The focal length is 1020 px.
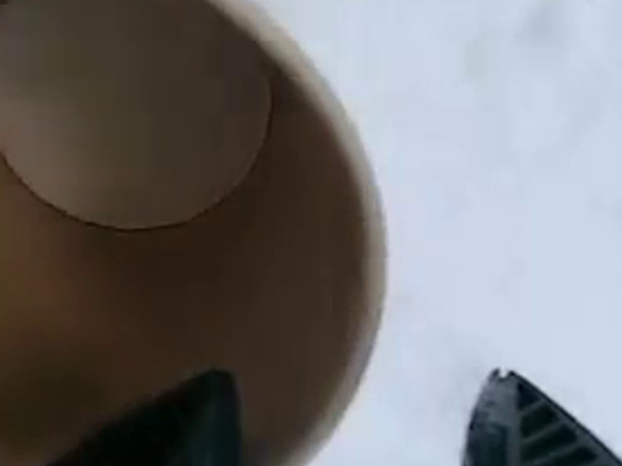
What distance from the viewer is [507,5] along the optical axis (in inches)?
7.98

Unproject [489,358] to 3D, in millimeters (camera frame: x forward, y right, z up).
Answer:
(236, 40, -29)

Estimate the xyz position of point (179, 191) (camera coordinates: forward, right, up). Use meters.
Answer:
(0.205, -0.026, 0.008)

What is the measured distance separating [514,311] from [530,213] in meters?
0.023

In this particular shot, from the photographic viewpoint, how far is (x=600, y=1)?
0.672ft

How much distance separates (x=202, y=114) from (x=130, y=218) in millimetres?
26

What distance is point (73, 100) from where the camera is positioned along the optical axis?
0.197m

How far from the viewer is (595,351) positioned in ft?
0.780

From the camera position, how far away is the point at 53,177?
202mm

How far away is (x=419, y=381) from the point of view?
238 mm

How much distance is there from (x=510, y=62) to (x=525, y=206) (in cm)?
3.3

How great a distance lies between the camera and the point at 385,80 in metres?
0.207

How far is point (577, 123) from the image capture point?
0.215m

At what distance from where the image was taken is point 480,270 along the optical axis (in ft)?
0.747

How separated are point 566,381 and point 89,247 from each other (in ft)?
0.374

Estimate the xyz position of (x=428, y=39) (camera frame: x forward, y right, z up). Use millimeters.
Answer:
(204, 23, 38)

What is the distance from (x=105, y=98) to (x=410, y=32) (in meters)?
0.061
